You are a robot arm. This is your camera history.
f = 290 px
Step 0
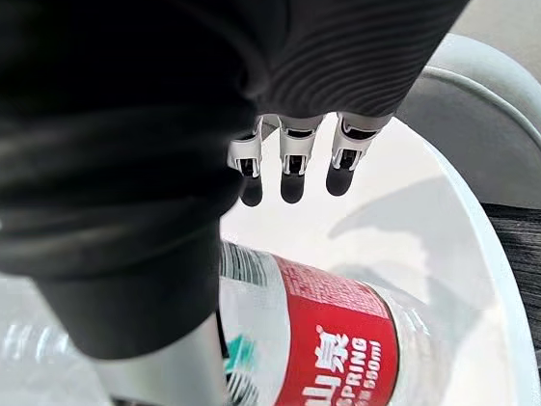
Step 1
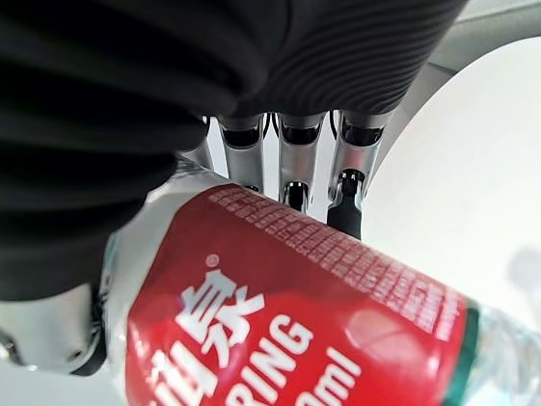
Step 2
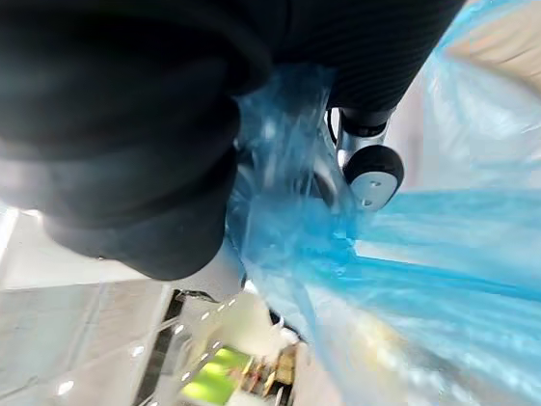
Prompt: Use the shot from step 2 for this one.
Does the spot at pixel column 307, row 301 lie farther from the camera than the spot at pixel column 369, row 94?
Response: Yep

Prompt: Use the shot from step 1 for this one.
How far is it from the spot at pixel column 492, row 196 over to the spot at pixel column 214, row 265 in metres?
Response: ~0.31 m

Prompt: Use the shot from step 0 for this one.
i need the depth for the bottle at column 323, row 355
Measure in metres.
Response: ~0.11 m

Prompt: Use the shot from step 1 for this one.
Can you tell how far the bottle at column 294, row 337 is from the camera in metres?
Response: ~0.06 m

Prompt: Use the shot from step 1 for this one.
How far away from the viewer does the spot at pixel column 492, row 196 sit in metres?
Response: ~0.28 m

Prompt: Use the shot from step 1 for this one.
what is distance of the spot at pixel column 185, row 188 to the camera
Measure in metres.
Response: ~0.09 m

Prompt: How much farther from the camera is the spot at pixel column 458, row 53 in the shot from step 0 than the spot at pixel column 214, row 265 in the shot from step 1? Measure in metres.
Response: 0.21 m

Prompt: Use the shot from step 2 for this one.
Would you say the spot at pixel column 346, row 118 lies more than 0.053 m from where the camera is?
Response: Yep

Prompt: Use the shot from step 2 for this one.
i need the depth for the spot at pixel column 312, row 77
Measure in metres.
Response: ~0.07 m

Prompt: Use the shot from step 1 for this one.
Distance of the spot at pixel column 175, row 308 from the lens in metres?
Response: ~0.07 m

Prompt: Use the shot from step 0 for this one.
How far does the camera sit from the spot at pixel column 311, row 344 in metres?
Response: ~0.11 m

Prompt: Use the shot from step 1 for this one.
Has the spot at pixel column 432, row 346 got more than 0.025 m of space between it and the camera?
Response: Yep

